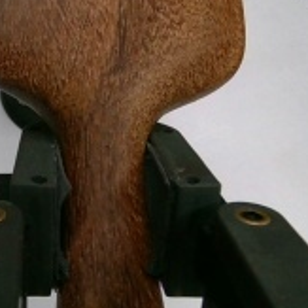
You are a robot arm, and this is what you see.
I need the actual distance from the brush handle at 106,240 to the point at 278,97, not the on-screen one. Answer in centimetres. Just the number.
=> 37.8
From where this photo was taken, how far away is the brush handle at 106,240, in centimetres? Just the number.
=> 8.6
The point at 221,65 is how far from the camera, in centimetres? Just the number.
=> 10.7
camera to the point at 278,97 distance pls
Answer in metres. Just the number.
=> 0.433
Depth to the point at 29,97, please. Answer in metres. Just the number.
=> 0.093
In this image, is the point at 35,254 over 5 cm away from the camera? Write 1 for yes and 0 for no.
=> 1
